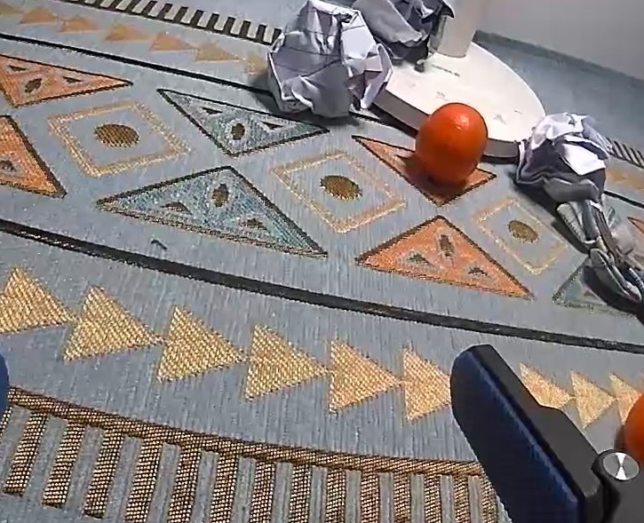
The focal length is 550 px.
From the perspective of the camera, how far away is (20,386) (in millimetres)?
134

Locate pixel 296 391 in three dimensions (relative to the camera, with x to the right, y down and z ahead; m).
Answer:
(-0.007, 0.041, 0.168)

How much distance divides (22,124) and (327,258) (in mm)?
140

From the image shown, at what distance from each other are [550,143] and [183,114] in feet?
0.639

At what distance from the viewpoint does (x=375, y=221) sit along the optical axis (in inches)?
9.28

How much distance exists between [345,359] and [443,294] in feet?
0.192

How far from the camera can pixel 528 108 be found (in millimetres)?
342

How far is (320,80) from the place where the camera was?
0.262 metres

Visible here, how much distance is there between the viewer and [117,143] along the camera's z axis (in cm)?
21.4

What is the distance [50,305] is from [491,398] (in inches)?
5.09

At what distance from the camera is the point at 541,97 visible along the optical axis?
1.354 ft

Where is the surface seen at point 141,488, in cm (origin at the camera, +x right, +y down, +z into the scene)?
(-4.5, 6.1, 13.0)

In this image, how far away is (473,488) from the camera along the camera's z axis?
0.164m

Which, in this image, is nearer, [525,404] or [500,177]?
[525,404]

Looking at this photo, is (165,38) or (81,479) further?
(165,38)

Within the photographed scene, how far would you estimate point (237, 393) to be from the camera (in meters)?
0.160

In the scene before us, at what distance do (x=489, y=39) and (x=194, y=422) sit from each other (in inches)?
16.28

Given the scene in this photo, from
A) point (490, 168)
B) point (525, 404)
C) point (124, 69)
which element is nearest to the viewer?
point (525, 404)

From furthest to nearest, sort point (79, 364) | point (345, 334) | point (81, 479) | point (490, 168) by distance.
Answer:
point (490, 168) → point (345, 334) → point (79, 364) → point (81, 479)

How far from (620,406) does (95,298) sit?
8.55 inches

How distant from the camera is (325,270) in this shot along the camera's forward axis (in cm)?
20.7

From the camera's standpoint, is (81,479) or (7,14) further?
(7,14)

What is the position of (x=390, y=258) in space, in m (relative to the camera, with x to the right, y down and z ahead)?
(0.028, -0.001, 0.224)
